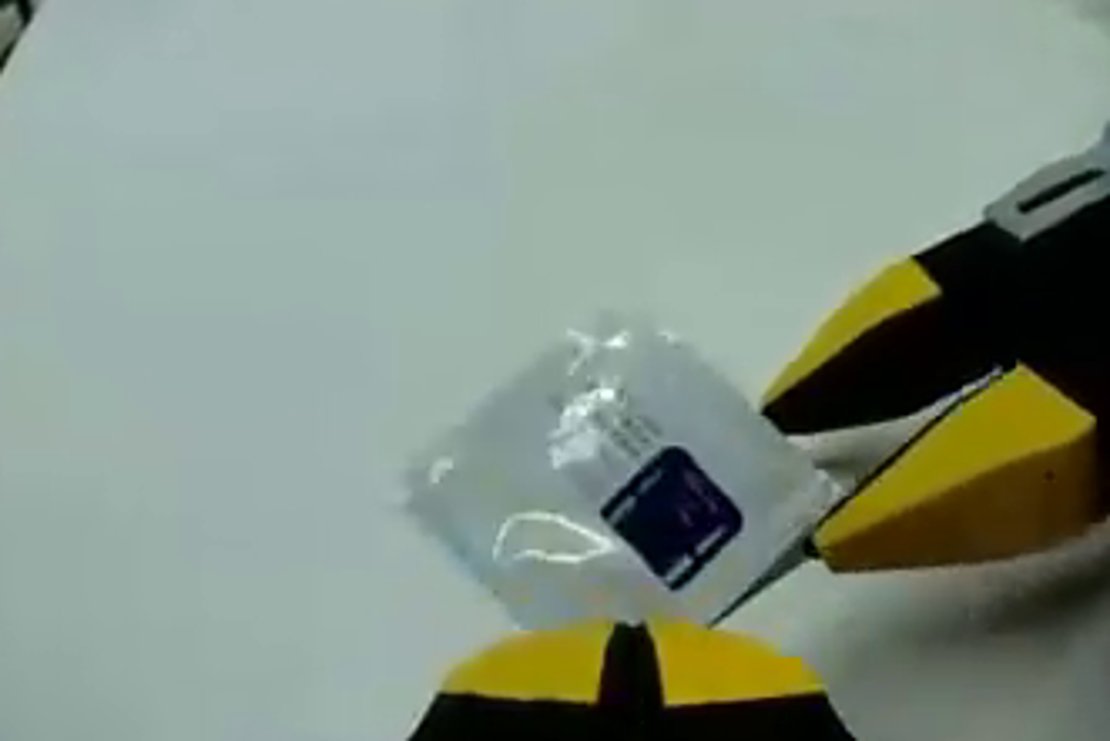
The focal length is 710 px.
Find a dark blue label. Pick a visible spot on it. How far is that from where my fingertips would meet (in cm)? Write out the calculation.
Where the fingertips would meet: pixel (606, 572), depth ≈ 12.4 cm
Dark blue label: pixel (672, 514), depth ≈ 13.7 cm
Forward = object depth - fingertip depth = 13.7 - 12.4 = 1.3 cm
Right of the fingertips ≈ 1.3 cm
Down from the fingertips ≈ -0.8 cm
Distance = sqrt(forward^2 + right^2 + down^2) = sqrt(1.3^2 + 1.3^2 + (-0.8)^2) = 2.0 cm
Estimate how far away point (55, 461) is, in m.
0.131
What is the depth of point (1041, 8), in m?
0.731
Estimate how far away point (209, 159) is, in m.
0.243
